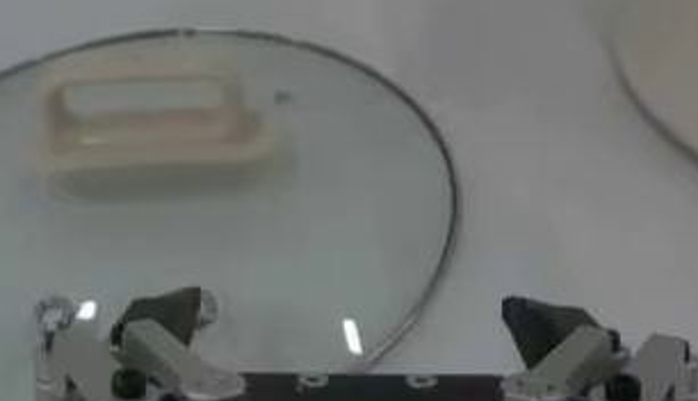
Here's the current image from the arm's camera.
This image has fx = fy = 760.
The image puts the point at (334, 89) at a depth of 41.0 centimetres.
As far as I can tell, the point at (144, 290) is 30.0 centimetres from the camera.
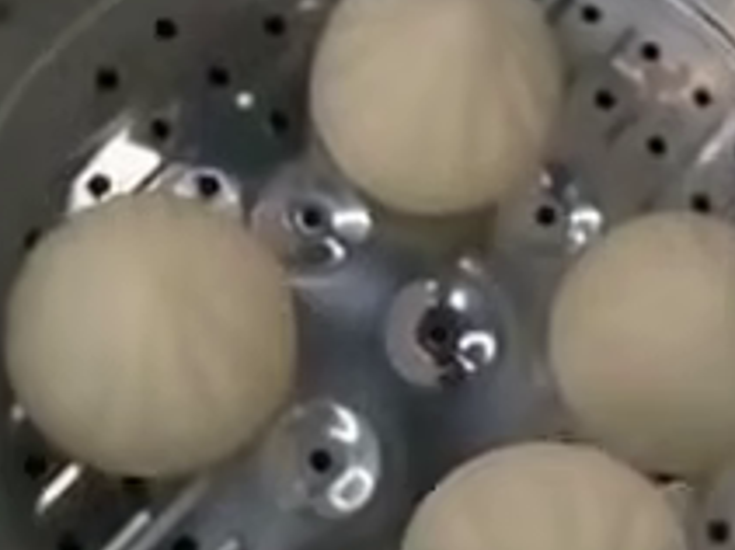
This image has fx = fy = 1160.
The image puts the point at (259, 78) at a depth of 36.2 centimetres.
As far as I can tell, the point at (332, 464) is 32.8 centimetres from the camera.
